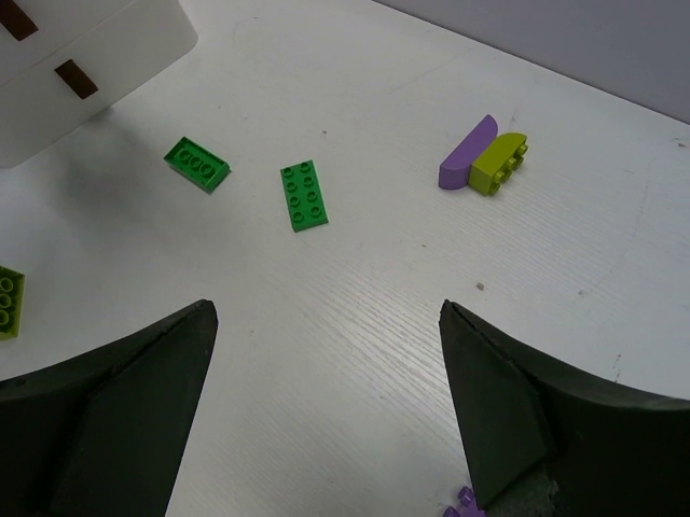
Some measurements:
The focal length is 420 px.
Going straight from the yellow-green curved lego at column 492, row 169 to the purple lego at column 454, row 175 covers 0.029 meters.
The distance from the camera to the purple lego at column 454, row 175 is 0.342 meters.
In the real world, the longest dimension of the yellow-green curved lego at column 492, row 169 is about 0.055 meters.
